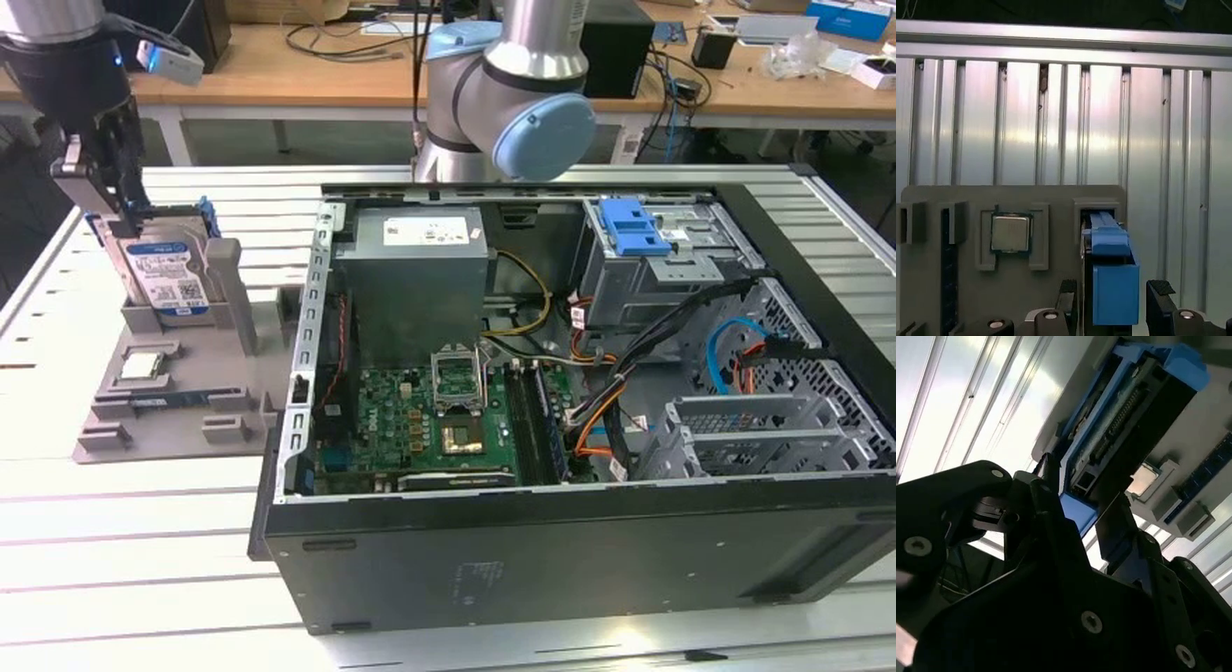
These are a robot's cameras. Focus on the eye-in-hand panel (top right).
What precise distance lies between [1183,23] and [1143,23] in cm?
15.2

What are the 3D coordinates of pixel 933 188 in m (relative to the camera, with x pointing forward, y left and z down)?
(0.299, 0.120, 0.019)

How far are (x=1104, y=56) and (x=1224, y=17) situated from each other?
43.46 inches

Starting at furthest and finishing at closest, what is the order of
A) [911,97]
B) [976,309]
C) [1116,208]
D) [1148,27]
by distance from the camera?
[1148,27] → [911,97] → [976,309] → [1116,208]

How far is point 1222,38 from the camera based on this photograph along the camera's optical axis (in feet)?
0.965

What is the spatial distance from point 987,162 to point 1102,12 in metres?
1.050

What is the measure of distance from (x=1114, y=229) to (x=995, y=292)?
0.599ft

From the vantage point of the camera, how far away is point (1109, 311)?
0.441 ft

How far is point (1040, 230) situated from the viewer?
282mm

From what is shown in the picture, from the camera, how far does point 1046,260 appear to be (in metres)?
0.279

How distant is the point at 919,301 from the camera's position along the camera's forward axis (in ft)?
0.965

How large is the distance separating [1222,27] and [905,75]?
119.0 centimetres

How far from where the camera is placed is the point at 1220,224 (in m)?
0.289

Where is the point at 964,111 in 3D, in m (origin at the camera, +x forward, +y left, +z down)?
(0.309, 0.094, -0.054)

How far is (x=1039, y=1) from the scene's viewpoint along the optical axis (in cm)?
117.8

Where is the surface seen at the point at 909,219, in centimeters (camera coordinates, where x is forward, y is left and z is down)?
(27.5, 13.0, 4.4)

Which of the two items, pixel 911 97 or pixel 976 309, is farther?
pixel 911 97

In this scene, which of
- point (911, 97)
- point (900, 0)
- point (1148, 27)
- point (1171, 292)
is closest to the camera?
point (1171, 292)

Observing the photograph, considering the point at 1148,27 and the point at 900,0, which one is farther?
the point at 900,0

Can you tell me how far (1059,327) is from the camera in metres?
0.100

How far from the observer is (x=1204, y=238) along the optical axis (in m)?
0.290

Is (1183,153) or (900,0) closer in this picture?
(1183,153)

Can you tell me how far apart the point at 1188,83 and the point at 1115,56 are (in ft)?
0.250
